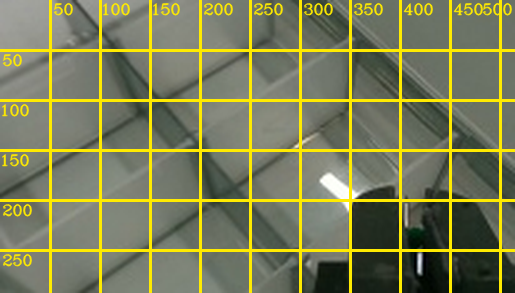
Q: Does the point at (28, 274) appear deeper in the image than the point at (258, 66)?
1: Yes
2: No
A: 2
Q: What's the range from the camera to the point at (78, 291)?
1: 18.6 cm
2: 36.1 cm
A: 1
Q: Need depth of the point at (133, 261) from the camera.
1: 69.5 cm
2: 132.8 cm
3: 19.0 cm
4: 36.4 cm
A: 3
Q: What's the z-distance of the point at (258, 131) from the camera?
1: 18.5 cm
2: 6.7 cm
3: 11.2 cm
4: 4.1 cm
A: 1
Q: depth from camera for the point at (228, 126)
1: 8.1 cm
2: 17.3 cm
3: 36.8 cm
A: 2
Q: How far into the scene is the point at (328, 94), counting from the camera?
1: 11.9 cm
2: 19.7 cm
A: 2
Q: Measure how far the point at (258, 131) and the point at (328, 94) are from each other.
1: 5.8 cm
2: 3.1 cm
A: 2
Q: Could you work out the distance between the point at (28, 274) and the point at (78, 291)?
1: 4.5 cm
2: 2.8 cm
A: 2
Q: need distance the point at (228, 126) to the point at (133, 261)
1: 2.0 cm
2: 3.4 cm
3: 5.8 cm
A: 3
